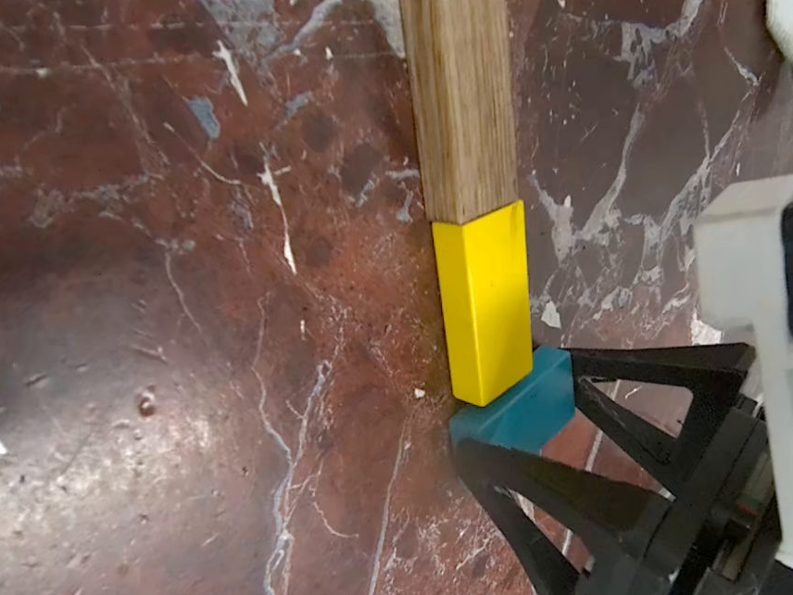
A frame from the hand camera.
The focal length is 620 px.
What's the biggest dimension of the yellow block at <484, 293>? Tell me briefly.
About 59 mm.
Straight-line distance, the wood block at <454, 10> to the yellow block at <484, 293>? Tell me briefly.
approx 76 mm
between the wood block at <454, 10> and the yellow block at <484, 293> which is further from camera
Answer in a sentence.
My answer is the yellow block.
